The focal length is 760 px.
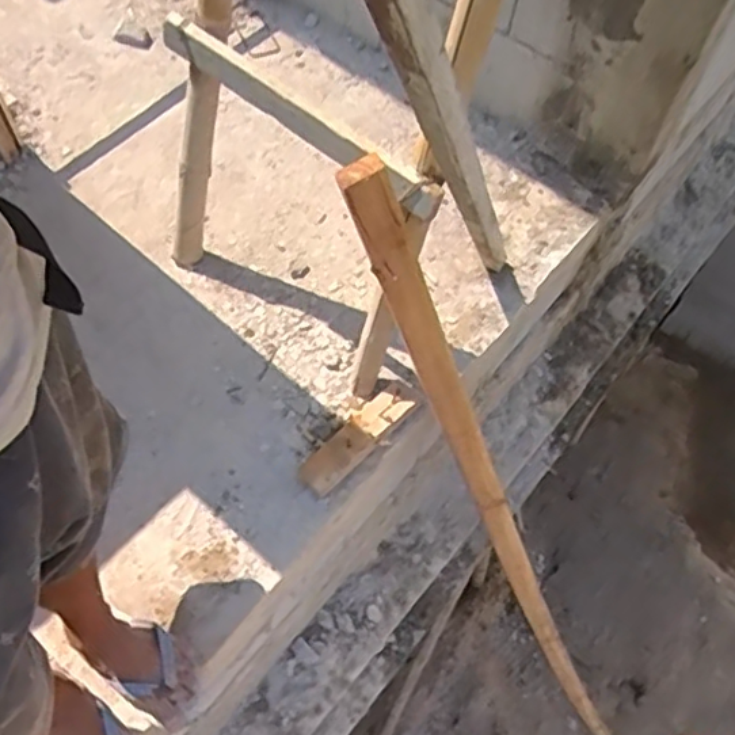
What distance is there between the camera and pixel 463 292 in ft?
4.796

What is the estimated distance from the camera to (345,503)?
1248 millimetres

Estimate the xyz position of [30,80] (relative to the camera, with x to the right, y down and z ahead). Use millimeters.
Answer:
(-772, -657, 1732)

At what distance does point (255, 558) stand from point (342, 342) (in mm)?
413

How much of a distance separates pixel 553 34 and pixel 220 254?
765 millimetres

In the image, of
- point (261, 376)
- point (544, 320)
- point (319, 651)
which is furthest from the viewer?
point (544, 320)

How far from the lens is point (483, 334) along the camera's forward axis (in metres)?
1.405

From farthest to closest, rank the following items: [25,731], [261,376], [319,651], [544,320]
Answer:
[544,320]
[319,651]
[261,376]
[25,731]

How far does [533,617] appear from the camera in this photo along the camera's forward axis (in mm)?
2004

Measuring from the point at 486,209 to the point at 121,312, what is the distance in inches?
27.98

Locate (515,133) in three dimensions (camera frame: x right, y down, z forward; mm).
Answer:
(323, -509, 1644)

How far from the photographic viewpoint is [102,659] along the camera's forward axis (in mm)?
1040

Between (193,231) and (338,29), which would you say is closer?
(193,231)

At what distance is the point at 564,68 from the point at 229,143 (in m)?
0.701

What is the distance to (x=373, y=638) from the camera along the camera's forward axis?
60.46 inches

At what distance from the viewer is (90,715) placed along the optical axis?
1038 millimetres

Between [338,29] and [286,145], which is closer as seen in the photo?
[286,145]

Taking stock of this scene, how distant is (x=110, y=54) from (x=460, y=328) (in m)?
1.086

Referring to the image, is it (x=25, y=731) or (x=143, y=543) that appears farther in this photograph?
(x=143, y=543)

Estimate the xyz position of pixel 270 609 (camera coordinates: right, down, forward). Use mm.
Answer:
(-161, 402, 1256)

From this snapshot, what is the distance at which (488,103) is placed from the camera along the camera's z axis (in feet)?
5.316

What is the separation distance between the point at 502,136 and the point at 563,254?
0.345 m

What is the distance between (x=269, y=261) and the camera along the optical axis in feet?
4.859
